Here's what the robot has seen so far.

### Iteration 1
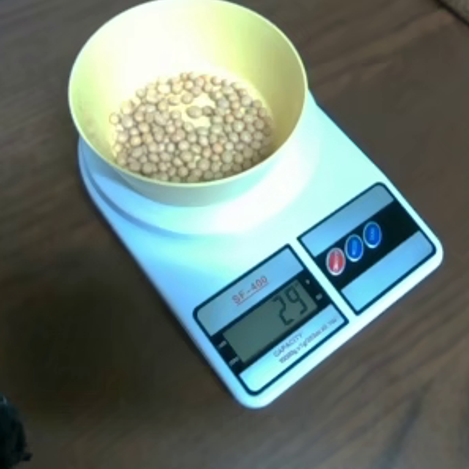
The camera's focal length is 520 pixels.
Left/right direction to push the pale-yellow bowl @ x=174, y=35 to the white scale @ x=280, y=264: right.
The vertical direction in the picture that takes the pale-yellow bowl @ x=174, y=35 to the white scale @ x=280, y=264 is down.

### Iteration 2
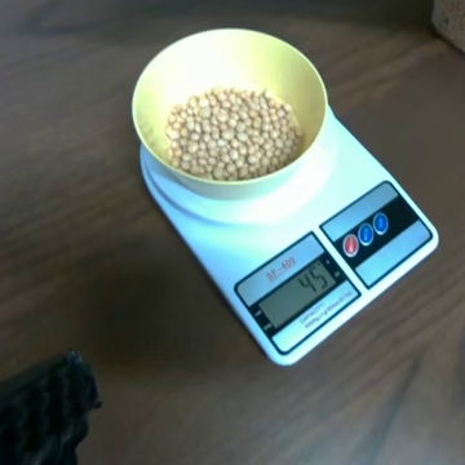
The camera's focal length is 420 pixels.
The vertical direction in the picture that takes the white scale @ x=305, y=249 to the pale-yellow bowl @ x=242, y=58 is up.
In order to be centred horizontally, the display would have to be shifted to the left.
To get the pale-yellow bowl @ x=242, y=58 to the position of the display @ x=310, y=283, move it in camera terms 4.7 cm to the right, 15.5 cm down and 1.3 cm back.
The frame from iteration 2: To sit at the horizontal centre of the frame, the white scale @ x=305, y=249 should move left.
